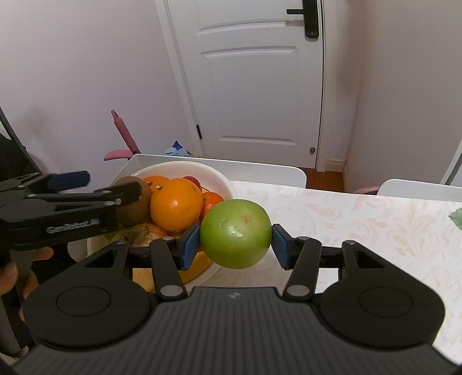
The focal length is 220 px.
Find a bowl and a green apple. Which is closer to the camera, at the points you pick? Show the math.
Bowl: pixel (210, 178), depth ~ 28.8 cm
Green apple: pixel (236, 227), depth ~ 12.0 cm
Depths: 12.0 < 28.8
Closer: green apple
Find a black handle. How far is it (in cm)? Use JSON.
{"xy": [311, 14], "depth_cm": 70.7}
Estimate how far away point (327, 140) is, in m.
1.171
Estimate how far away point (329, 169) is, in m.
1.318
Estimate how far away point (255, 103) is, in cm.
115.9
